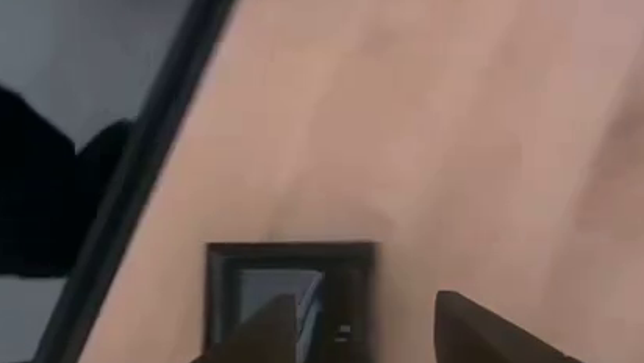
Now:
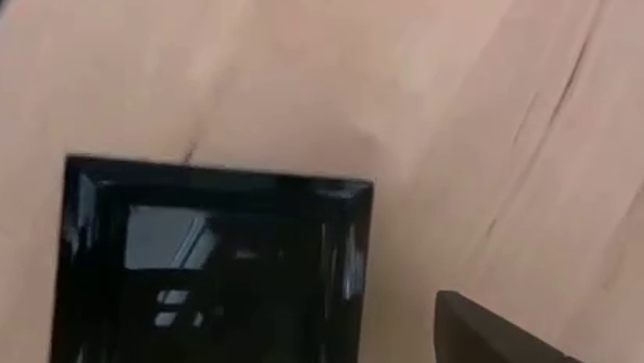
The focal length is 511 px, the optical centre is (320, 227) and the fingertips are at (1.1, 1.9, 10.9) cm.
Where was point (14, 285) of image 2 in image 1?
[180, 320]
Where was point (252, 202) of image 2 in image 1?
[309, 259]
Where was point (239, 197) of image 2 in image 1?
[302, 257]
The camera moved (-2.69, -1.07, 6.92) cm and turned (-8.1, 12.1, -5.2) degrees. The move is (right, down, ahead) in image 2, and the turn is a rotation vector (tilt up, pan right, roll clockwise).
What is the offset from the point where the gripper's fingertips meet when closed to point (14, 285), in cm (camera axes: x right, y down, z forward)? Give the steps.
In image 1: (180, 320)
Lens distortion: small
Corrected for the turn = (180, 320) rotated by (8.1, -12.1, 5.2) degrees = (53, 232)
Parallax in y = 232 - 285 = -53 px
Pixels from centre = 232 - 227 = 5 px
Depth = (focal length × move down - pixels from centre × move ahead) / parallax = (511 × (-1.07) - 5 × 6.92) / (-53) = (-546.77 - 34.6) / (-53) = -581.37 / (-53) = 11.0 cm
Right of the camera = (x - centre x) × depth / focal length = (14 - 320) × 11.0 / 511 = -6.6 cm
Down from the camera = (y - centre y) × depth / focal length = (285 - 227) × 11.0 / 511 = 1.2 cm
Offset = (right, down, depth) - fingertips = (-6.6, 1.2, 11.0) - (1.1, 1.9, 10.9) = (-7.7, -0.7, 0.1) cm
If I closed now, would that point be between the fingertips? no
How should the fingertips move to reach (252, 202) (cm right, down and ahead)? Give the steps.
In image 1: (309, 259)
Lens distortion: small
Corrected for the turn = (309, 259) rotated by (8.1, -12.1, 5.2) degrees = (199, 180)
Parallax in x = 199 - 252 = -53 px
Pixels from centre = 199 - 320 = -121 px
Depth = (focal length × move right - pixels from centre × move ahead) / parallax = (511 × (-2.69) - (-121) × 6.92) / (-53) = (-1374.59 - (-837.32)) / (-53) = -537.27 / (-53) = 10.1 cm
Right of the camera = (x - centre x) × depth / focal length = (252 - 320) × 10.1 / 511 = -1.3 cm
Down from the camera = (y - centre y) × depth / focal length = (202 - 227) × 10.1 / 511 = -0.5 cm
Offset = (right, down, depth) - fingertips = (-1.3, -0.5, 10.1) - (1.1, 1.9, 10.9) = (-2.4, -2.4, -0.8) cm
If I closed now, would that point be between the fingertips? no
